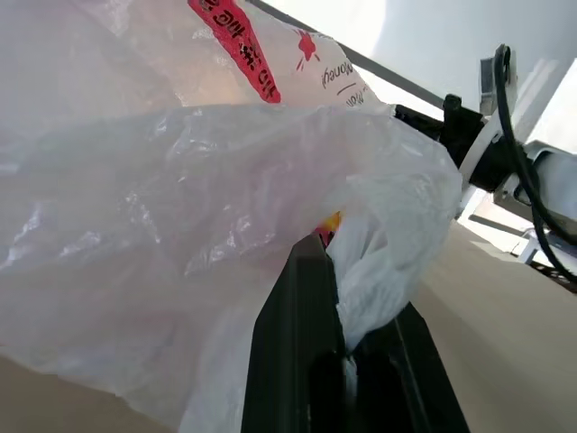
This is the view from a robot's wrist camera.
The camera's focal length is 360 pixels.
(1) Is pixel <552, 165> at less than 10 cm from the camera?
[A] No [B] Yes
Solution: A
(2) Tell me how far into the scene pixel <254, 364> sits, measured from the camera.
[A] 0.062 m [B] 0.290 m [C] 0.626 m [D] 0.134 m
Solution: A
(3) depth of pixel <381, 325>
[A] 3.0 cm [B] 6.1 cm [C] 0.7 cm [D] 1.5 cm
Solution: B
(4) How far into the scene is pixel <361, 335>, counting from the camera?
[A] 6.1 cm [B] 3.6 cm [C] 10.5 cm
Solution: A
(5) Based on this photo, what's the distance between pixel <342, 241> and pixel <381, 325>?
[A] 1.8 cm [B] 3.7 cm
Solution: A
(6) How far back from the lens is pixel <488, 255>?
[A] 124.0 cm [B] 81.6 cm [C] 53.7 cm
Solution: C
